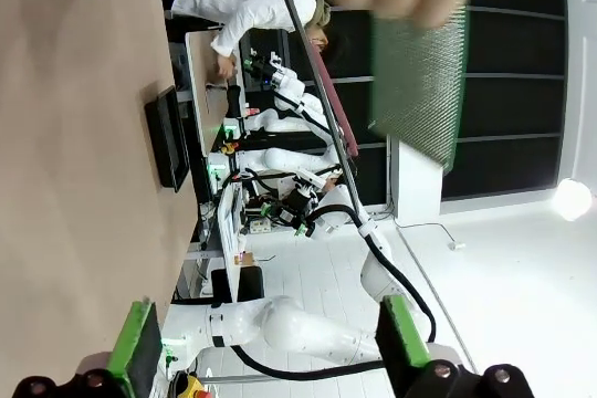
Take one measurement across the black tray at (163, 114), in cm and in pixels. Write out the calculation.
Real size ≈ 18.3 cm
Edges: (159, 97), (177, 191)
Size in pixels = sqrt((177 - 159)^2 + (191 - 97)^2) = 96 px
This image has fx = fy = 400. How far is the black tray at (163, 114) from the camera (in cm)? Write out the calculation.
Depth = focal length * real size / size in pixels = 400 * 18.3 / 96 = 76.2 cm
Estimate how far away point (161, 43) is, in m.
0.810
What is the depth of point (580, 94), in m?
4.259
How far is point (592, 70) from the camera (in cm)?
391.3
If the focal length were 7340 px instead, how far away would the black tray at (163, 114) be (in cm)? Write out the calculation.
Depth = focal length * real size / size in pixels = 7340 * 18.3 / 96 = 1399.2 cm
